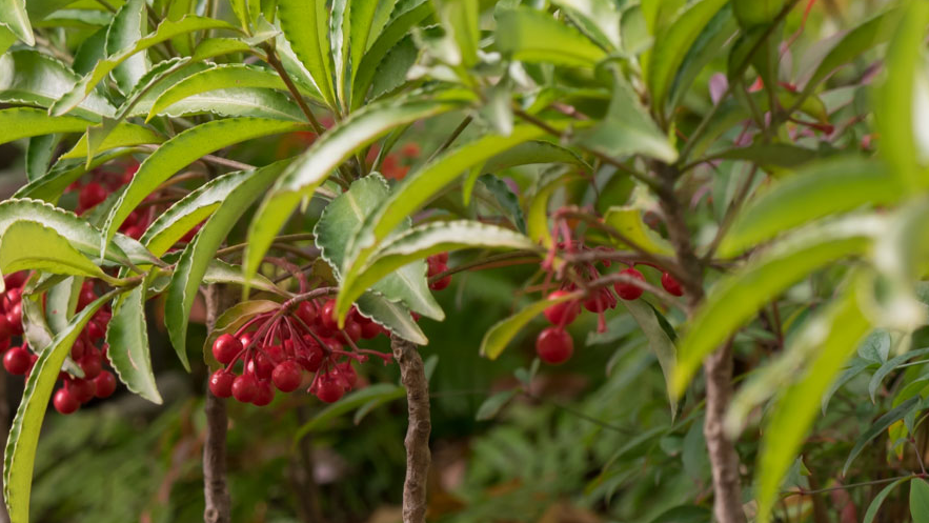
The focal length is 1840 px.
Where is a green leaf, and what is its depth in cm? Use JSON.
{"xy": [31, 430], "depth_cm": 43.0}
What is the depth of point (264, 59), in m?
0.434
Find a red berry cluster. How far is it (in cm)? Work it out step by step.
Pixel: (291, 354)
Endpoints: (208, 374), (384, 333)
Span in pixels = √((384 − 208)² + (374 − 333)²) = 181 px
True span ≈ 4.4 cm
Distance = focal length × true span ÷ span in pixels = 1840 × 4.4 ÷ 181 = 44.7 cm
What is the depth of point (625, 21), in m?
0.374
